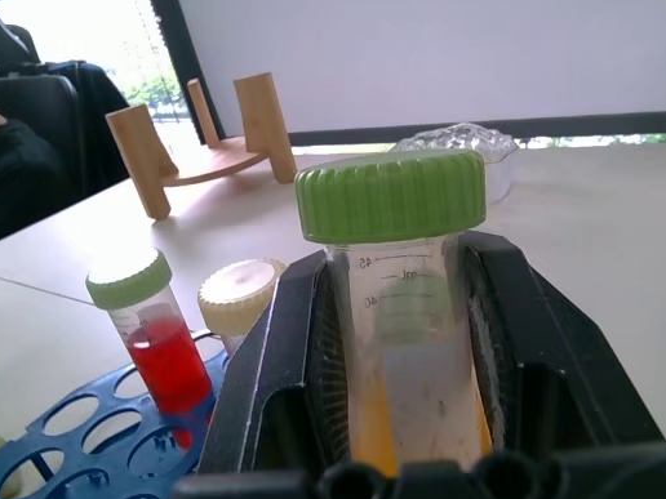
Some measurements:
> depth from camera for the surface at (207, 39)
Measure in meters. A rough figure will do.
0.88 meters.
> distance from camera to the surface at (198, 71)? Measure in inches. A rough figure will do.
36 inches.
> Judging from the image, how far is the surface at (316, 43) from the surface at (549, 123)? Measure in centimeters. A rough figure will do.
36 centimeters.
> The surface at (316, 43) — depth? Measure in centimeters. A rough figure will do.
76 centimeters.
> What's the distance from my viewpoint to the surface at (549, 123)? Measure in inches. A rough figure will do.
24 inches.
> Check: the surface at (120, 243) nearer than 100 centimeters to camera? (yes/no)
Yes.
